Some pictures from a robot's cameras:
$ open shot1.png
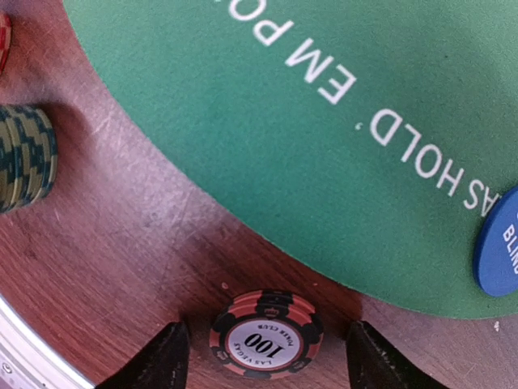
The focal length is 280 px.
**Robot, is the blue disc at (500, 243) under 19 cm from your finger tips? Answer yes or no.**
yes

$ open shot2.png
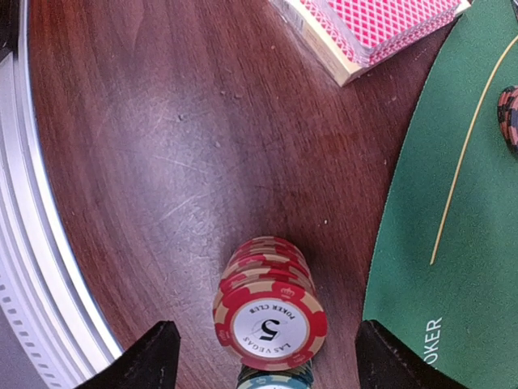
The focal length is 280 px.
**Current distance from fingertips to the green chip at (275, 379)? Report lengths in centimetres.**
about 3.6 cm

